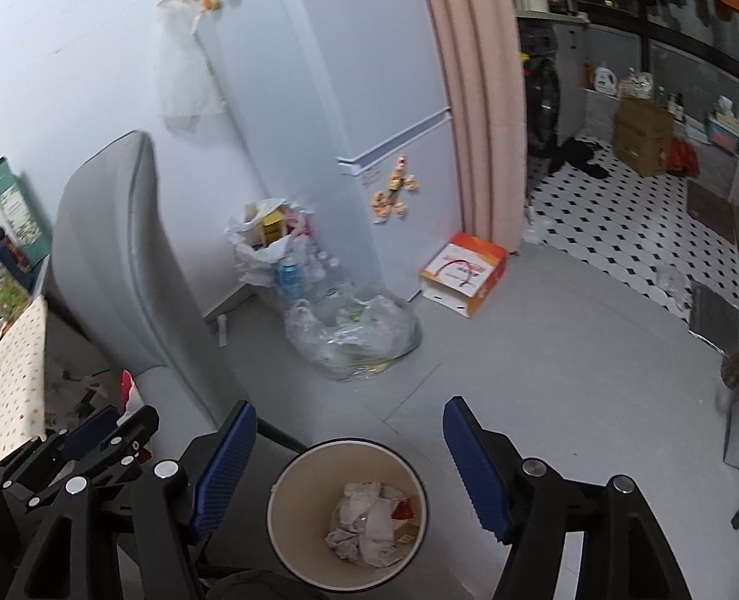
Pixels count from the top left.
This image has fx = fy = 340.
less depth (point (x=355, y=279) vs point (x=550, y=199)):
point (x=355, y=279)
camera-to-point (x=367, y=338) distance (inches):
35.3
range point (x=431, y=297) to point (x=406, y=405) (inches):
16.1
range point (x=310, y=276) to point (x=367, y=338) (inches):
10.8
